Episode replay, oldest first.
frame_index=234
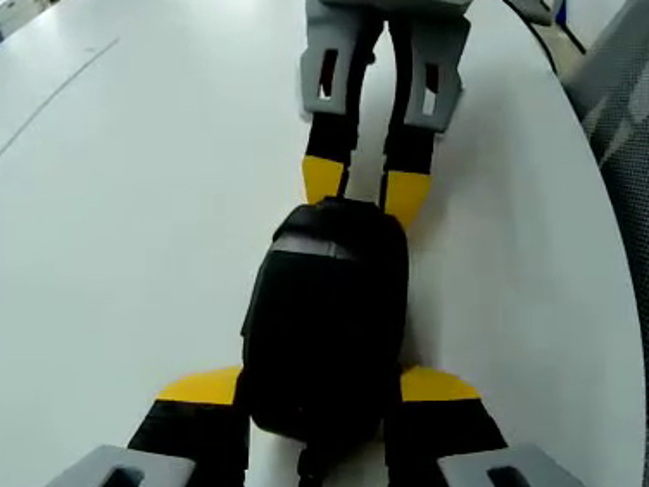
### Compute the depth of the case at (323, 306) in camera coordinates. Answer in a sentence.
The case at (323, 306) lies at roughly 9.2 cm from the camera.

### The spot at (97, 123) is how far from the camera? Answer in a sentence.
Measured from the camera, the spot at (97, 123) is 29.1 cm away.

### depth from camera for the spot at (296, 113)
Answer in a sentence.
Looking through the camera, the spot at (296, 113) is about 27.8 cm away.

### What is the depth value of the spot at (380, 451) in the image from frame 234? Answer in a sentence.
The depth of the spot at (380, 451) in the image from frame 234 is 14.4 cm.

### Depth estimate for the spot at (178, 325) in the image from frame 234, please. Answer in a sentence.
From where the picture was taken, the spot at (178, 325) in the image from frame 234 is about 18.3 cm away.

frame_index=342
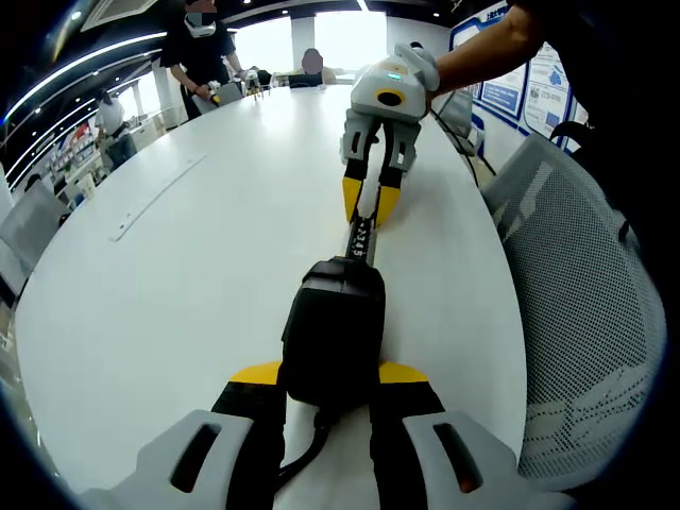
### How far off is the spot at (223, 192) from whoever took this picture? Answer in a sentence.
The spot at (223, 192) appears at a camera distance of 31.6 cm.

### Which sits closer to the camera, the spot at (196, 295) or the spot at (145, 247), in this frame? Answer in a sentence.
From the camera's viewpoint, the closer of the spot at (196, 295) and the spot at (145, 247) is the spot at (196, 295).

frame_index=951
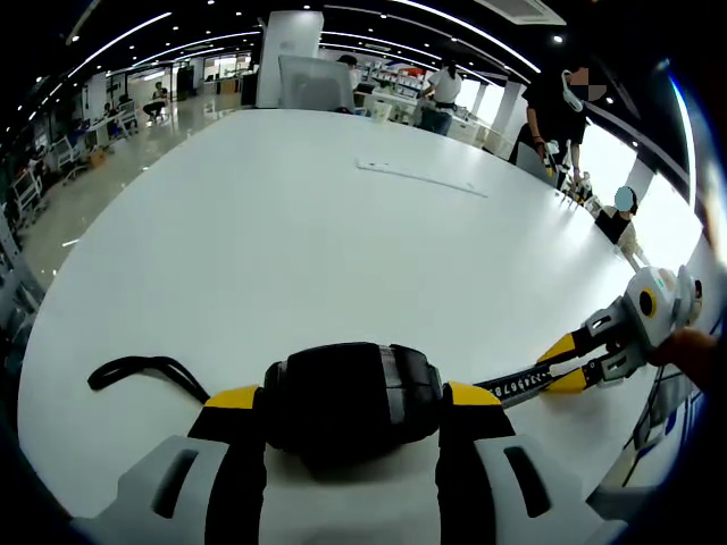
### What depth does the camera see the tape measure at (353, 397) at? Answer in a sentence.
The distance from the camera to the tape measure at (353, 397) comes out to 7.2 cm.

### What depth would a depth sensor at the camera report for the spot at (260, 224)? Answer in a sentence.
The spot at (260, 224) sits 26.0 cm from the camera.

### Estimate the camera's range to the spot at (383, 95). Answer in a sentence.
The estimated depth of the spot at (383, 95) from the camera is 225.7 cm.

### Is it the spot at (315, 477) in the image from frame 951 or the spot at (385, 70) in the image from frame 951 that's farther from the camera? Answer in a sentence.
Of the spot at (315, 477) in the image from frame 951 and the spot at (385, 70) in the image from frame 951, the more remote from the camera is the spot at (385, 70) in the image from frame 951.

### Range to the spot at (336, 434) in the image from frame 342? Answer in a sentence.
The distance from the camera to the spot at (336, 434) in the image from frame 342 comes out to 12.2 cm.

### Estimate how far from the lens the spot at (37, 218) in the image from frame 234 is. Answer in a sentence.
Along the camera's viewing axis, the spot at (37, 218) in the image from frame 234 is 22.7 cm out.

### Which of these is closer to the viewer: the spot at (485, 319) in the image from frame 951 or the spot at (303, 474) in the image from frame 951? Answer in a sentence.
Depth-wise, of the spot at (485, 319) in the image from frame 951 and the spot at (303, 474) in the image from frame 951, the nearer is the spot at (303, 474) in the image from frame 951.

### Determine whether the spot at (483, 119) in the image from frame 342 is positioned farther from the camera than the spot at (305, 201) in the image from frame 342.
yes

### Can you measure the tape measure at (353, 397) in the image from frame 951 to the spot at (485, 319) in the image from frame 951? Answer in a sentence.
The distance of the tape measure at (353, 397) in the image from frame 951 from the spot at (485, 319) in the image from frame 951 is about 20.5 cm.

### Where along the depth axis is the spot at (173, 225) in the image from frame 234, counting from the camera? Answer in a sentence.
The spot at (173, 225) in the image from frame 234 appears at a camera distance of 22.0 cm.

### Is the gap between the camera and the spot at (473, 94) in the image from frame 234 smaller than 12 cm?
no

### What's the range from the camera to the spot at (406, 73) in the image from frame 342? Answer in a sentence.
The camera sees the spot at (406, 73) in the image from frame 342 at a depth of 14.6 cm.

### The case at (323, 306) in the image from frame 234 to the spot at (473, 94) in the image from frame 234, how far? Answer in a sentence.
From the case at (323, 306) in the image from frame 234 to the spot at (473, 94) in the image from frame 234 it is 28.3 cm.

